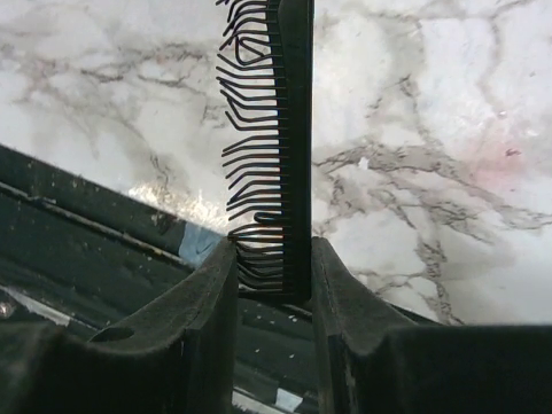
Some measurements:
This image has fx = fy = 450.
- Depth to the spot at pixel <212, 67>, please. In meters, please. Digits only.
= 0.277
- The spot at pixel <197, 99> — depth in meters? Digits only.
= 0.281
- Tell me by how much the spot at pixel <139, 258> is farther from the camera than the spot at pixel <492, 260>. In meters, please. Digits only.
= 0.050
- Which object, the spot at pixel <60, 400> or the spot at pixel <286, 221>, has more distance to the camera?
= spot at pixel <286, 221>
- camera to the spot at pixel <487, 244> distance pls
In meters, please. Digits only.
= 0.252
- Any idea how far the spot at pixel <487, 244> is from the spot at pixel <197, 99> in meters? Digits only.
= 0.193
